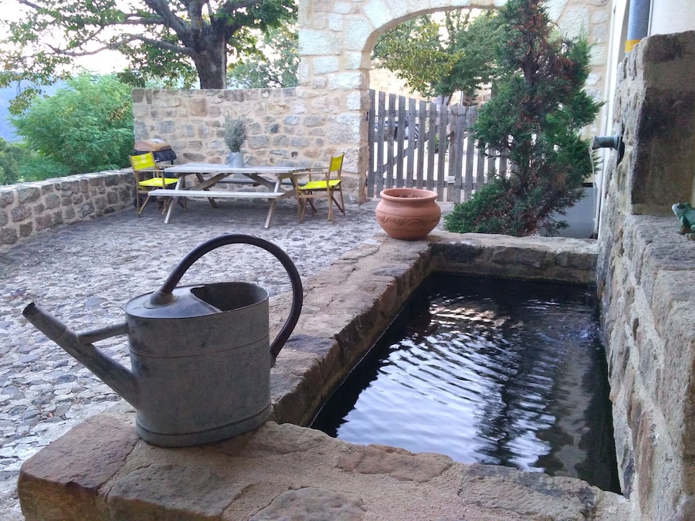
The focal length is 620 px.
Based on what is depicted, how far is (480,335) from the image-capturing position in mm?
3213

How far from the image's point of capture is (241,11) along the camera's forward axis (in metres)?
8.43

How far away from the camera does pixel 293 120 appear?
7.64 metres

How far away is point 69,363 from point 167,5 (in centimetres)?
678

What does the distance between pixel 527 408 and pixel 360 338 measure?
82 centimetres

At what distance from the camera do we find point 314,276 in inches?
144

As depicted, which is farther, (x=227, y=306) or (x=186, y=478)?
(x=227, y=306)

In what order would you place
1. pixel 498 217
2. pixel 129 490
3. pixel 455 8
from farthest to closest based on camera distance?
1. pixel 455 8
2. pixel 498 217
3. pixel 129 490

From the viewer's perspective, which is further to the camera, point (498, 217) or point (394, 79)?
point (394, 79)

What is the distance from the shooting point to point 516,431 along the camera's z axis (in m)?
2.25

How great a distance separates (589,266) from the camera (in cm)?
407

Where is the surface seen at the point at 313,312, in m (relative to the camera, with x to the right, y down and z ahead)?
(-0.16, 0.25, 2.93)

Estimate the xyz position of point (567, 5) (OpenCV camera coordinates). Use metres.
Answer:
(2.29, -2.65, 6.51)

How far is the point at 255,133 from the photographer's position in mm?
7790

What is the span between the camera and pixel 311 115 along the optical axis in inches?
298

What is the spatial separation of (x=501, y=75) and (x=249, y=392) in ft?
15.2

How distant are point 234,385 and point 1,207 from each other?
4516 millimetres

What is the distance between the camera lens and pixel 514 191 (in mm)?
5366

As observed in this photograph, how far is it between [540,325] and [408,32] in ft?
36.6

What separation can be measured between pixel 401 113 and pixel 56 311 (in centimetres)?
545

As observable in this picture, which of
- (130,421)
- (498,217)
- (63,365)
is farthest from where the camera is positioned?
(498,217)

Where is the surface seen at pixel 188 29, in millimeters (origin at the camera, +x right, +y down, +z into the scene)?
(-2224, -3234, 8523)

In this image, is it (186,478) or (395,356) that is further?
(395,356)
